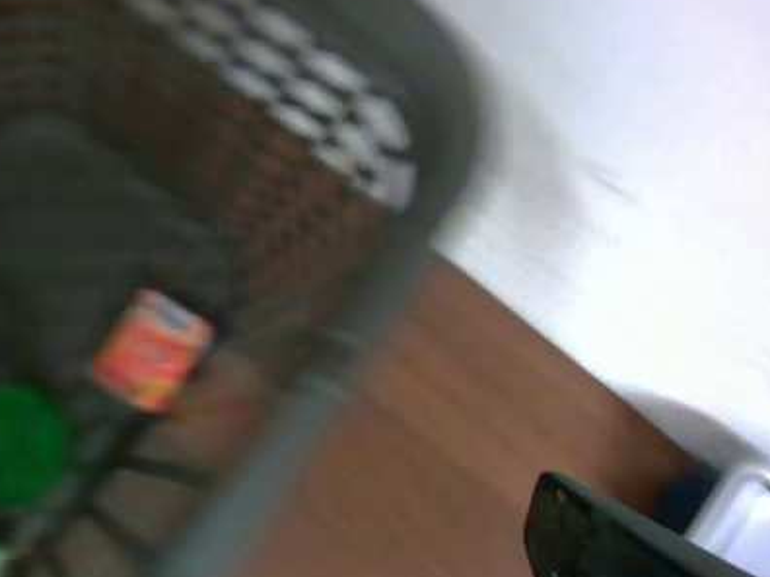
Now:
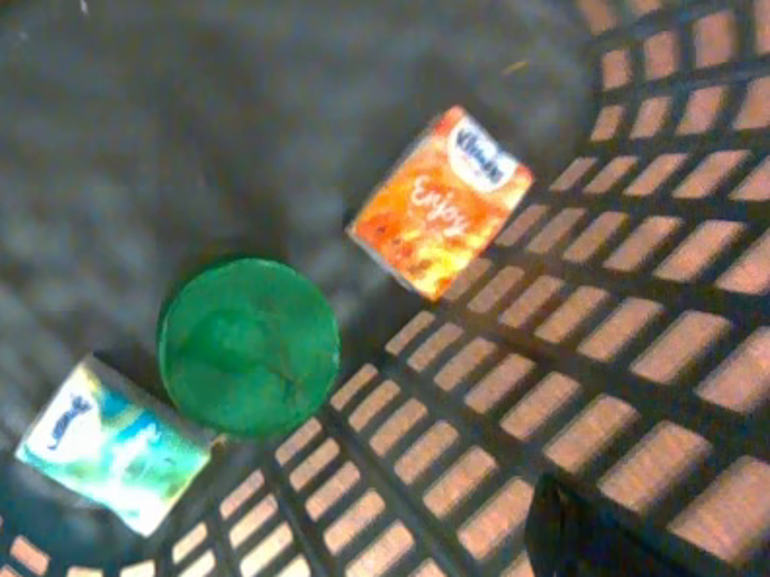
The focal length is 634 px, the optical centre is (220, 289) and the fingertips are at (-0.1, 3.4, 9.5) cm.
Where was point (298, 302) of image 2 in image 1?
[33, 409]
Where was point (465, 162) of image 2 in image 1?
[160, 321]
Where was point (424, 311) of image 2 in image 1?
[151, 421]
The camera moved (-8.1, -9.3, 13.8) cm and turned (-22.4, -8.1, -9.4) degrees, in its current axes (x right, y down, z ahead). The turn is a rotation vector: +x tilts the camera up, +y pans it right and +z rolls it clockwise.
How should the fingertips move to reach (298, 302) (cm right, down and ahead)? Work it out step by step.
Same point in image 1: (33, 409)
Lens distortion: small
With the camera's turn undone = (33, 409) rotated by (22.4, 8.1, 9.4) degrees = (130, 134)
Shift in x = 130 - 298 = -168 px
Pixels from centre = 130 - 220 = -90 px
Depth = (focal length · move right - pixels from centre · move ahead) / shift = (634 · (-8.1) - (-90) · 13.8) / (-168) = (-5135.4 - (-1242)) / (-168) = -3893.4 / (-168) = 23.2 cm
Right of the camera = (x - centre x) · depth / focal length = (298 - 220) · 23.2 / 634 = 2.9 cm
Down from the camera = (y - centre y) · depth / focal length = (302 - 289) · 23.2 / 634 = 0.5 cm
Offset = (right, down, depth) - fingertips = (2.9, 0.5, 23.2) - (-0.1, 3.4, 9.5) = (3.0, -2.9, 13.7) cm
Between the fingers? no
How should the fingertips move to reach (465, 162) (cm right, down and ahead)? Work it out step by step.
Same point in image 1: (160, 321)
Lens distortion: small
With the camera's turn undone = (160, 321) rotated by (22.4, 8.1, 9.4) degrees = (266, 62)
Shift in x = 266 - 465 = -199 px
Pixels from centre = 266 - 220 = 46 px
Depth = (focal length · move right - pixels from centre · move ahead) / shift = (634 · (-8.1) - 46 · 13.8) / (-199) = (-5135.4 - 634.8) / (-199) = -5770.2 / (-199) = 29.0 cm
Right of the camera = (x - centre x) · depth / focal length = (465 - 220) · 29.0 / 634 = 11.2 cm
Down from the camera = (y - centre y) · depth / focal length = (162 - 289) · 29.0 / 634 = -5.8 cm
Offset = (right, down, depth) - fingertips = (11.2, -5.8, 29.0) - (-0.1, 3.4, 9.5) = (11.3, -9.2, 19.5) cm
Between the fingers? no
